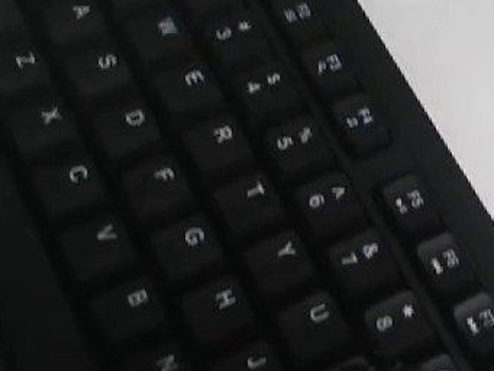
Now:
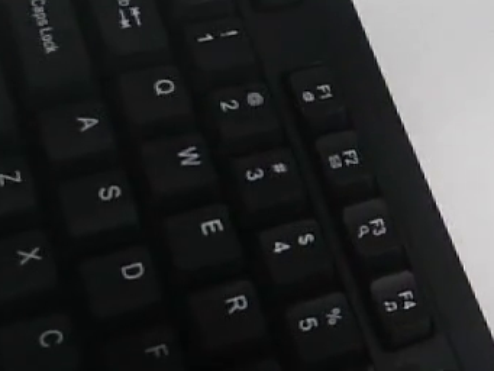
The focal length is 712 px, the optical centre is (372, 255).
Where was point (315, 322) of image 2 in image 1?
[291, 144]
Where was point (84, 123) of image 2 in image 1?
[79, 12]
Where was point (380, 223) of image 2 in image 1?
[336, 61]
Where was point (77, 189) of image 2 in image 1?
[81, 63]
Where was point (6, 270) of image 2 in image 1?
[34, 131]
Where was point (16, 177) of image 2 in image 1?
[31, 60]
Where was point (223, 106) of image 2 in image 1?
out of view
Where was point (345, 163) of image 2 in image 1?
[300, 17]
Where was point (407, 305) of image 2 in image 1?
[367, 122]
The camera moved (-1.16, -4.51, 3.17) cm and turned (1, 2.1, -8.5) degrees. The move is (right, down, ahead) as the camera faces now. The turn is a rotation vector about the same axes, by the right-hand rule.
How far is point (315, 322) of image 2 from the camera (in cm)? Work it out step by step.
Same point in image 1: (291, 144)
Lens distortion: small
Without the rotation = (291, 144) rotated by (-1, -2.1, 8.5) degrees = (281, 143)
Parallax in y = 143 - 322 = -179 px
Pixels from centre = 143 - 255 = -112 px
Depth = (focal length · move down - pixels from centre · move ahead) / parallax = (712 · (-4.51) - (-112) · 3.17) / (-179) = (-3211.12 - (-355.04)) / (-179) = -2856.08 / (-179) = 16.0 cm
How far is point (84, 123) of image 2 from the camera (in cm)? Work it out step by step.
Same point in image 1: (79, 12)
Lens distortion: small
Without the rotation = (79, 12) rotated by (-1, -2.1, 8.5) degrees = (89, -21)
Parallax in y = -21 - 123 = -144 px
Pixels from centre = -21 - 255 = -276 px
Depth = (focal length · move down - pixels from centre · move ahead) / parallax = (712 · (-4.51) - (-276) · 3.17) / (-144) = (-3211.12 - (-874.92)) / (-144) = -2336.2 / (-144) = 16.2 cm
